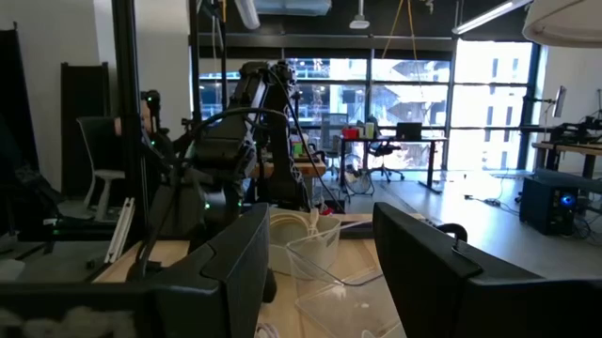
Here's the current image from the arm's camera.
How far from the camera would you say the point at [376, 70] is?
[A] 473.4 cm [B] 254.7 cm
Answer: A
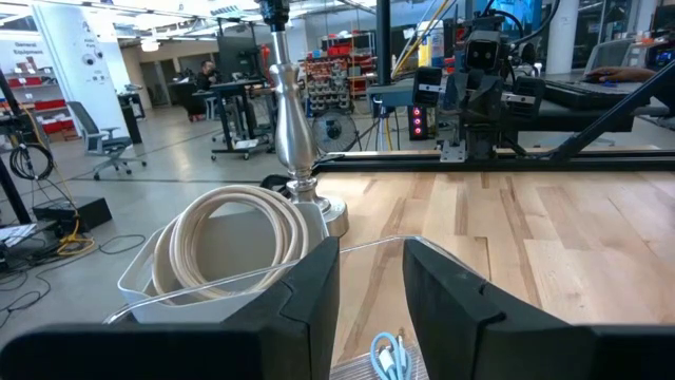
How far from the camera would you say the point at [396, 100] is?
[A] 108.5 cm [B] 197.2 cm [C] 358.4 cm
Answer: A
